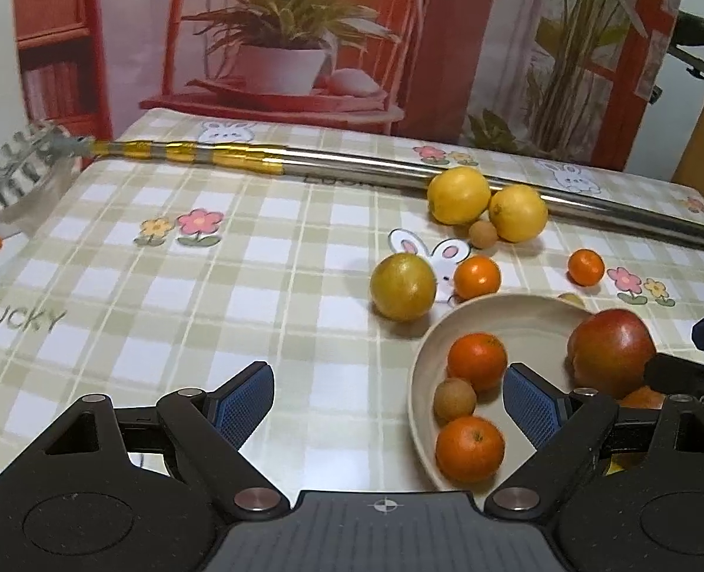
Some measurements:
Which is farther from the spot the photo was taken from, the point at column 413, row 80 or the point at column 91, row 277? Answer: point at column 413, row 80
Can you tell how far the point at column 228, row 96 is from the camera, in inches? Answer: 26.9
Of the point at column 527, row 192 and the point at column 677, row 173, which lies nearer to the camera? Answer: point at column 527, row 192
From this vantage point, how far off is the point at column 328, row 203, in inches? Answer: 16.5
